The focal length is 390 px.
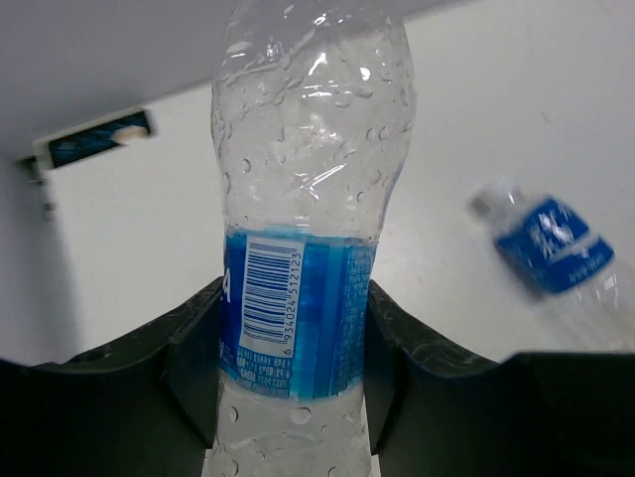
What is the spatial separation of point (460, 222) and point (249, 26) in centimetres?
30.3

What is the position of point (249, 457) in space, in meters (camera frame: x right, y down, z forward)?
(-0.018, 0.063, 0.112)

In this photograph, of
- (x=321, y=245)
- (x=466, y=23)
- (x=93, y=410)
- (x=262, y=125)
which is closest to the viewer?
(x=93, y=410)

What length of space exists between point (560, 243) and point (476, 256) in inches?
2.92

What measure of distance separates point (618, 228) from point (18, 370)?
19.30 inches

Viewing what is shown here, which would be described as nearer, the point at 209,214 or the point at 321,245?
the point at 321,245

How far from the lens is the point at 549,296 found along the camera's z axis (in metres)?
0.370

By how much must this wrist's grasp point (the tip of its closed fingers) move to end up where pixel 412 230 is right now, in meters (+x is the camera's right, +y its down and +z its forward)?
(0.106, -0.029, 0.233)

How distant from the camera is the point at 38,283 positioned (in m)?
0.374

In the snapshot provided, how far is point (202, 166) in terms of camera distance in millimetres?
393

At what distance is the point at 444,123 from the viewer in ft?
1.354

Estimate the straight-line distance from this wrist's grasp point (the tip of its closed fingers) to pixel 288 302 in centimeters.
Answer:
4.4

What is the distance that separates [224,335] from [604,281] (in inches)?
16.07

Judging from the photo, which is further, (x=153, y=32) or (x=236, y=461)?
(x=153, y=32)

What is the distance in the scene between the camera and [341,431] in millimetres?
113

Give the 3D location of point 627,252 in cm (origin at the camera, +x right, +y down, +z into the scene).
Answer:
(31.6, 1.1, 38.3)

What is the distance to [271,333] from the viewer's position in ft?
0.348

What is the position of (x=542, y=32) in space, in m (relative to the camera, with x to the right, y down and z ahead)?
(0.269, -0.243, 0.446)

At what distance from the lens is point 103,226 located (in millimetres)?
376

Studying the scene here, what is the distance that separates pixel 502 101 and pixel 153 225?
0.390 m

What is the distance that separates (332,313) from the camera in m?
0.107

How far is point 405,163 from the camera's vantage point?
0.399 m

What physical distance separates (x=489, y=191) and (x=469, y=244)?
0.054m

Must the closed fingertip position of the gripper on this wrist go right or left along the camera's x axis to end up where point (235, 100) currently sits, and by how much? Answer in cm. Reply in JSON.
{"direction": "left", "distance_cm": 2.2}

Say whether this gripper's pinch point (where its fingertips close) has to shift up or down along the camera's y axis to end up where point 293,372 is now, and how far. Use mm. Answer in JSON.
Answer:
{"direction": "down", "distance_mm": 19}

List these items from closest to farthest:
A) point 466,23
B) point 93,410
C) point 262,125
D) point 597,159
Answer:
1. point 93,410
2. point 262,125
3. point 597,159
4. point 466,23
